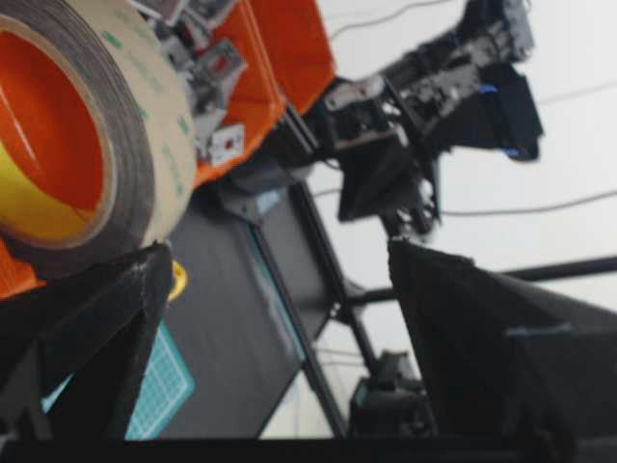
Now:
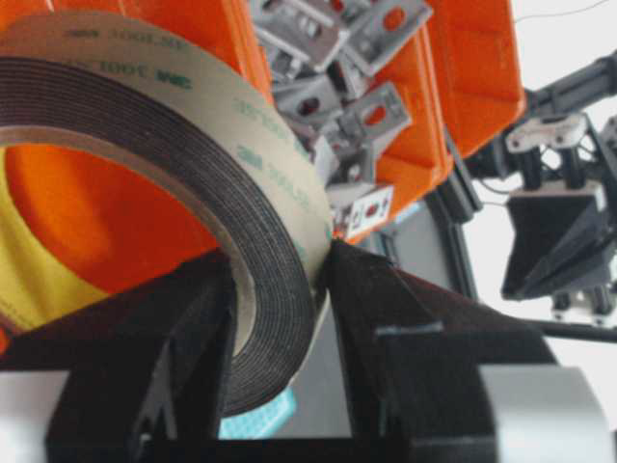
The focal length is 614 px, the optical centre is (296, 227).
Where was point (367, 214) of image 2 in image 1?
[226, 147]
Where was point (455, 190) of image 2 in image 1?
[293, 131]
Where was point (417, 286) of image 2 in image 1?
on the gripper
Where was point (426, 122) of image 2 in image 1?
[258, 67]
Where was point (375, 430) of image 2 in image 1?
on the gripper
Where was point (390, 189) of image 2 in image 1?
[241, 126]
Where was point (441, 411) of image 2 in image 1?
on the gripper
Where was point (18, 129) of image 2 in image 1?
out of view
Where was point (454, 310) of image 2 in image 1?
on the gripper
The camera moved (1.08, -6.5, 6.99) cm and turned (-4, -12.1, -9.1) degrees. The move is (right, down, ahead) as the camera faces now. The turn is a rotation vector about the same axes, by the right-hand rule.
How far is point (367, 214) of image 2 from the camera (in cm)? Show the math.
Match in image 1: (226, 147)
Lens distortion: small
Corrected for the turn = (226, 147) rotated by (4, 12.1, 9.1) degrees = (373, 103)
Disparity in y = 103 - 214 = -111 px
Pixels from centre = 103 - 227 = -124 px
Depth = (focal length * move down - pixels from centre * move ahead) / disparity = (614 * (-6.5) - (-124) * 6.99) / (-111) = (-3991 - (-866.76)) / (-111) = -3124.24 / (-111) = 28.1 cm
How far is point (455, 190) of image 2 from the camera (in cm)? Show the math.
Match in image 1: (293, 131)
Lens distortion: small
Corrected for the turn = (293, 131) rotated by (4, 12.1, 9.1) degrees = (444, 95)
Disparity in y = 95 - 190 = -95 px
Pixels from centre = 95 - 227 = -132 px
Depth = (focal length * move down - pixels from centre * move ahead) / disparity = (614 * (-6.5) - (-132) * 6.99) / (-95) = (-3991 - (-922.68)) / (-95) = -3068.32 / (-95) = 32.3 cm
